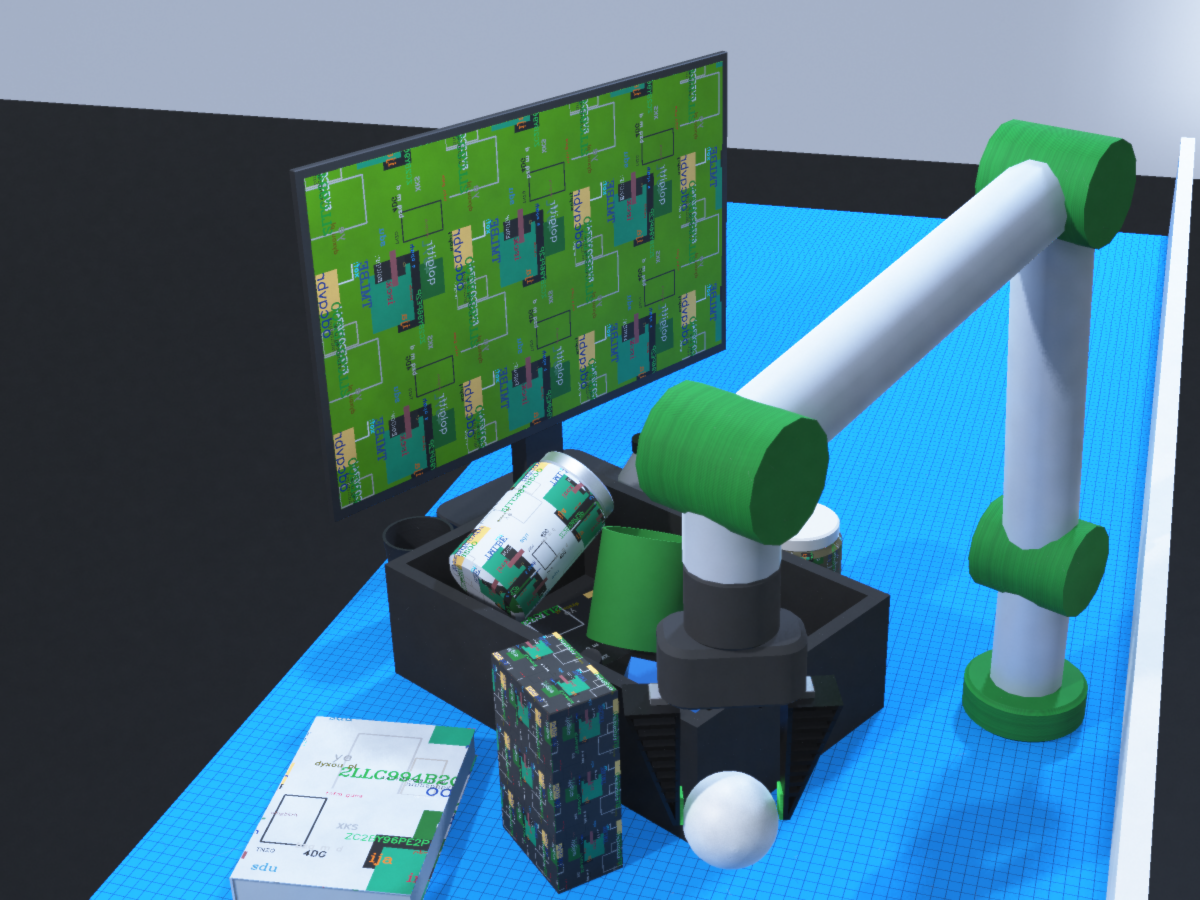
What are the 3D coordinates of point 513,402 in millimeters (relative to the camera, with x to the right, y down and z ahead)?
(-92, -51, 1770)

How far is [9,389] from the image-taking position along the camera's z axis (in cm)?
427.3

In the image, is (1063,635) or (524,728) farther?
(1063,635)

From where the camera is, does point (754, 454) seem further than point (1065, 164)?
No

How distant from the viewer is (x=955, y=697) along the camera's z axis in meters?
1.52

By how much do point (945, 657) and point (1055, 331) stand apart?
1.361ft

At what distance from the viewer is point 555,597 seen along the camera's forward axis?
1691 mm

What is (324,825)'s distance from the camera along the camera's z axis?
1.34 meters

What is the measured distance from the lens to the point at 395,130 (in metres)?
6.35

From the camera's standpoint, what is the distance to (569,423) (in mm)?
2063

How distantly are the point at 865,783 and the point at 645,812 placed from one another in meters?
0.19

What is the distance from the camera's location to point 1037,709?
144.3cm

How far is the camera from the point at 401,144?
1.56 metres

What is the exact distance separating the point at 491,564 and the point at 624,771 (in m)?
0.22

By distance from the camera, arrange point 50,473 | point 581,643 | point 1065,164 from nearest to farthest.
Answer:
point 1065,164, point 581,643, point 50,473

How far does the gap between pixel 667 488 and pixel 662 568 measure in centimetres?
46.7

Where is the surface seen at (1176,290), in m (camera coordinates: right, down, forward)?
(0.690, -0.191, 1.984)
